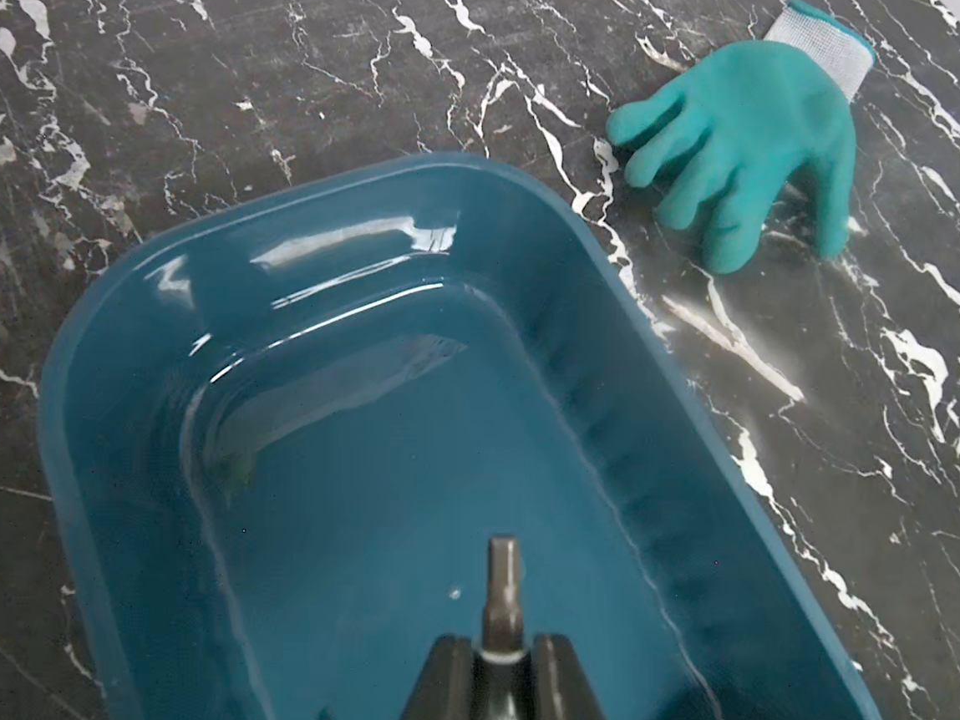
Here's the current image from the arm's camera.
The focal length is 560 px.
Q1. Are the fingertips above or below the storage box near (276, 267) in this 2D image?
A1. below

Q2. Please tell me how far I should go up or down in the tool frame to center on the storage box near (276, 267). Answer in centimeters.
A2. 2.5 up

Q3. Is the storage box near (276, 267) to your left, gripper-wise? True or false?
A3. true

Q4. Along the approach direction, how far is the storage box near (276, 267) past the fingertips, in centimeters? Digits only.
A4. 11.9

